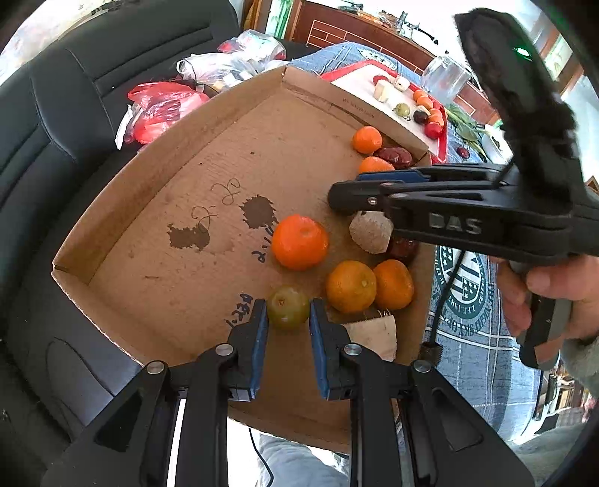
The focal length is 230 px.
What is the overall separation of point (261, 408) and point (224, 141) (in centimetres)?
20.1

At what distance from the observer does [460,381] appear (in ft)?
0.496

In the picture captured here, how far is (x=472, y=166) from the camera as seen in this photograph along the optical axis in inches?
4.67

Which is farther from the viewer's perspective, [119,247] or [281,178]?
[281,178]

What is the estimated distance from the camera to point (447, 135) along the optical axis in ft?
0.921

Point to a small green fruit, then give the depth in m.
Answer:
(287, 306), 0.109 m

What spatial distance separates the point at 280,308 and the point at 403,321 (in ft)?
0.300

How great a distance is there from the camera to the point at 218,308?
0.415ft

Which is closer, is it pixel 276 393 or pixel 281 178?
pixel 276 393

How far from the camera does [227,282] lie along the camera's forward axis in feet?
0.440

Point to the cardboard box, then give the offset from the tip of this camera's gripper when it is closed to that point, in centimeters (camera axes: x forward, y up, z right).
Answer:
(180, 157), offset (2.0, 10.1, -8.0)

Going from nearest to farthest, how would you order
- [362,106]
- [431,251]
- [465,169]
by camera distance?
1. [465,169]
2. [431,251]
3. [362,106]

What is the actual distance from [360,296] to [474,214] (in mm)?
80

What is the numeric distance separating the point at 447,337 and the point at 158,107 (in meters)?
0.745

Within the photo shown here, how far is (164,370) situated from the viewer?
63mm

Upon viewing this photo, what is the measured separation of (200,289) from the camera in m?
0.128

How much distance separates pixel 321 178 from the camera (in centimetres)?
19.0

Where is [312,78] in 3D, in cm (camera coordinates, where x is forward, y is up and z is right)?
(21.7, 19.6, 2.8)

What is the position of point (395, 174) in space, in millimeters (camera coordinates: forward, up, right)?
(145, 51, 76)
